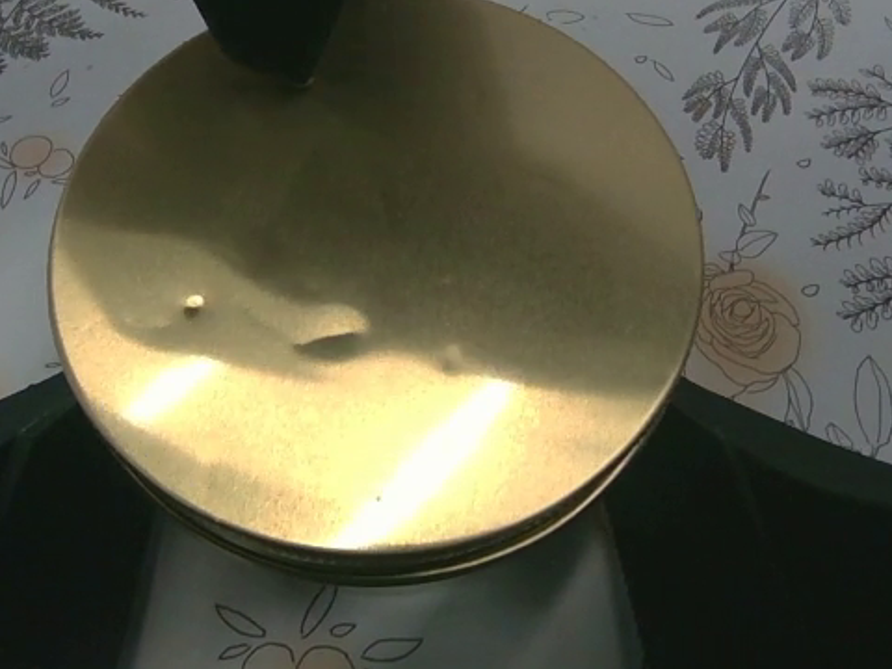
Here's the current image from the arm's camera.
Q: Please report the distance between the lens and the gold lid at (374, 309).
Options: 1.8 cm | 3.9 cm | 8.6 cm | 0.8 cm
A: 8.6 cm
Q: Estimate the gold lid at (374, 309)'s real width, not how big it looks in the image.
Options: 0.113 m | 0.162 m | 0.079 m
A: 0.079 m
